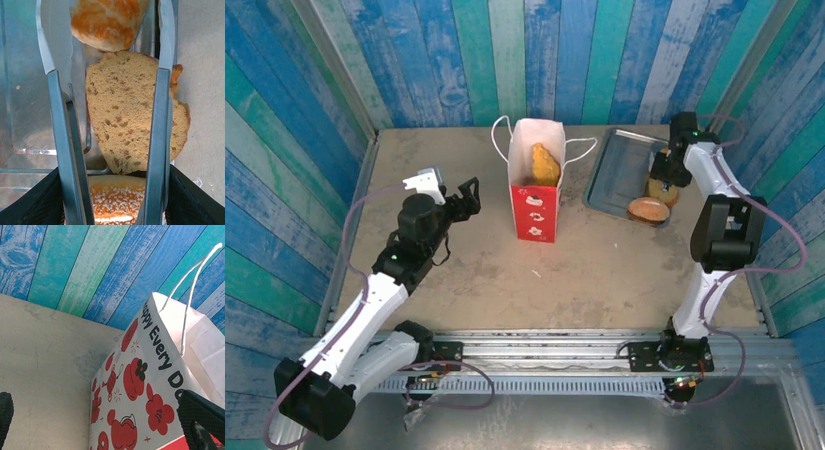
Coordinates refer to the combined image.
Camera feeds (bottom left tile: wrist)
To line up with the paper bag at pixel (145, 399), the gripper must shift right.
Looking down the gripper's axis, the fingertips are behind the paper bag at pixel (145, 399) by 9 centimeters.
